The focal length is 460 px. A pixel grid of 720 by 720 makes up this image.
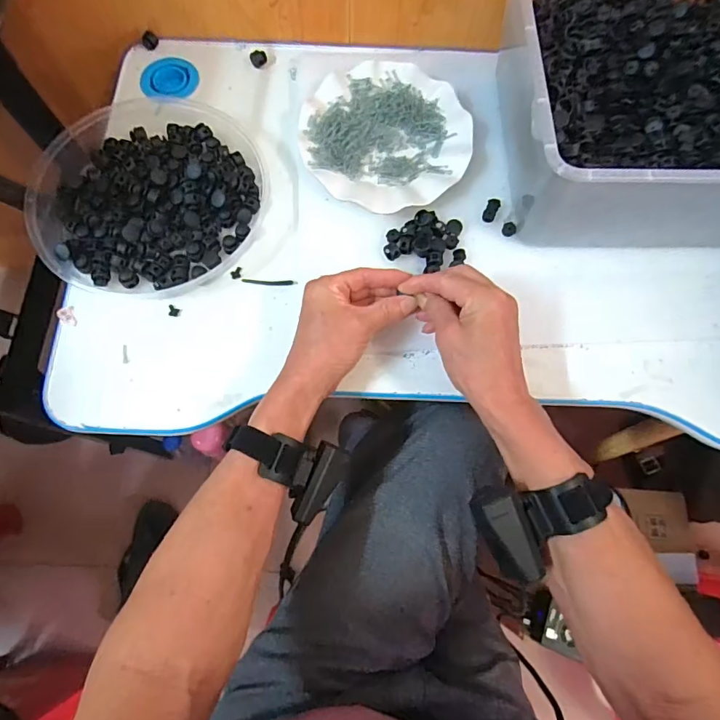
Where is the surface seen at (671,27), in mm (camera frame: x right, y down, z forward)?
(317, -339, 472)

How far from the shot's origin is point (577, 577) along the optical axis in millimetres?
338

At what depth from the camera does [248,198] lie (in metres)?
0.49

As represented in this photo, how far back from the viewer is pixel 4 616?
1008 millimetres

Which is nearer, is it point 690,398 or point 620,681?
point 620,681

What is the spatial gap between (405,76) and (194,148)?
25.1 centimetres

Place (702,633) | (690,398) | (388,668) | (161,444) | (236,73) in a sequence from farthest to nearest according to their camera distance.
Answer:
1. (161,444)
2. (236,73)
3. (690,398)
4. (388,668)
5. (702,633)

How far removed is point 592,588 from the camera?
12.97 inches

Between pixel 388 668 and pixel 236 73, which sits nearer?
pixel 388 668

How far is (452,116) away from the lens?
51.1 cm

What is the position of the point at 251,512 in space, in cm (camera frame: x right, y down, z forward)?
(-8.0, 11.2, 34.1)

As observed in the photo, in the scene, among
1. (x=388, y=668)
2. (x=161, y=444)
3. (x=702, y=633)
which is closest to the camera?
(x=702, y=633)

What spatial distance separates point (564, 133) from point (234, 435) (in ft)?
1.25

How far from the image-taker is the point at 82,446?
45.49 inches

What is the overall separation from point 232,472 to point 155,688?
135mm

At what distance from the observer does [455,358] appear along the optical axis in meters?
0.37

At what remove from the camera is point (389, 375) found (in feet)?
1.48

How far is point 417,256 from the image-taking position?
1.562 feet

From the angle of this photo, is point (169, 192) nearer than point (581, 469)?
No

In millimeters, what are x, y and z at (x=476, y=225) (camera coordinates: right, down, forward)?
(124, -143, 492)

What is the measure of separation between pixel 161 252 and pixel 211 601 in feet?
1.08

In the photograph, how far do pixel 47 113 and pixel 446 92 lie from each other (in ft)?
1.62

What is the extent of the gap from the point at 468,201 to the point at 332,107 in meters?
0.18
